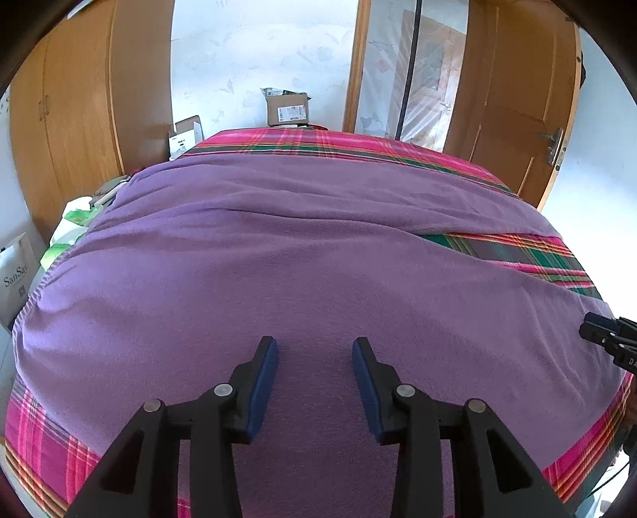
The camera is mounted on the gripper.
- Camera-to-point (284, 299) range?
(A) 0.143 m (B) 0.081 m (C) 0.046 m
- A
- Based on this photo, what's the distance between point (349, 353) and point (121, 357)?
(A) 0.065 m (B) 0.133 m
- B
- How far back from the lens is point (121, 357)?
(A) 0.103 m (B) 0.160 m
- A
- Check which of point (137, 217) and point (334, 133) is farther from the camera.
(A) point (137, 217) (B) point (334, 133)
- B
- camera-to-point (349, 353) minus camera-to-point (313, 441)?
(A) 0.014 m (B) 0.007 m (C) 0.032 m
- C
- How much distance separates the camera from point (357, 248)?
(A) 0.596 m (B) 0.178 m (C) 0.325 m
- B
